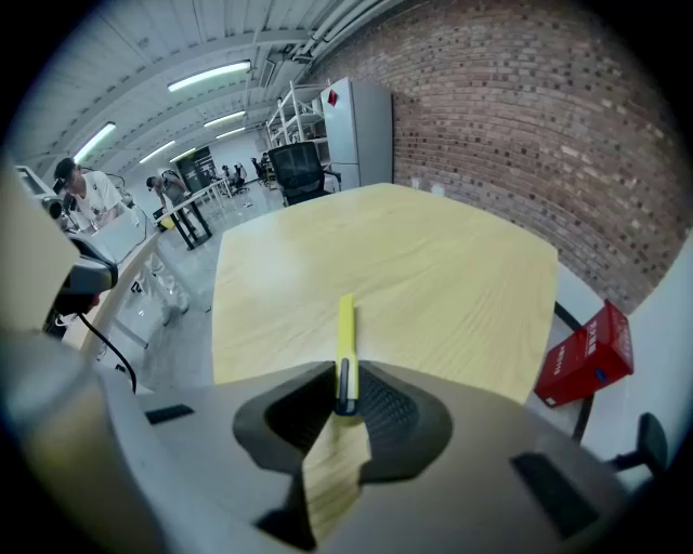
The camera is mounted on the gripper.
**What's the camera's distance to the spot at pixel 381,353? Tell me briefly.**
Its depth is about 12.5 centimeters.

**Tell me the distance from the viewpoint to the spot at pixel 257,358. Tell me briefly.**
It's about 12.9 centimeters away.

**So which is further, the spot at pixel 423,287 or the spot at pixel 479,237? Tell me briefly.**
The spot at pixel 479,237.

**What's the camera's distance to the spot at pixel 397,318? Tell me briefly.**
About 14.8 centimeters.

